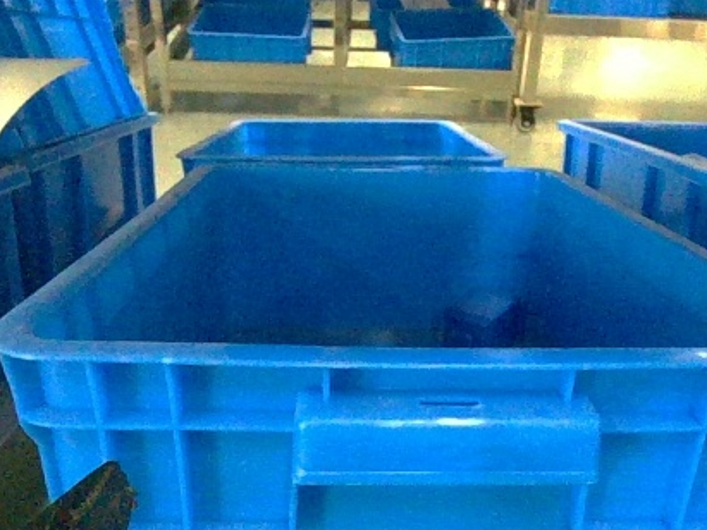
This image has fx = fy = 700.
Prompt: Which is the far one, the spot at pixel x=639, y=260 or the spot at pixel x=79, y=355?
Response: The spot at pixel x=639, y=260

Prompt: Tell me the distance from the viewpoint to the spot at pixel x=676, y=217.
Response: 26.9 in

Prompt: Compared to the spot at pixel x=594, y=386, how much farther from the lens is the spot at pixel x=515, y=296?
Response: 15.7 in

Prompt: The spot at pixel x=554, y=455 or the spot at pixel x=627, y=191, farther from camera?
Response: The spot at pixel x=627, y=191

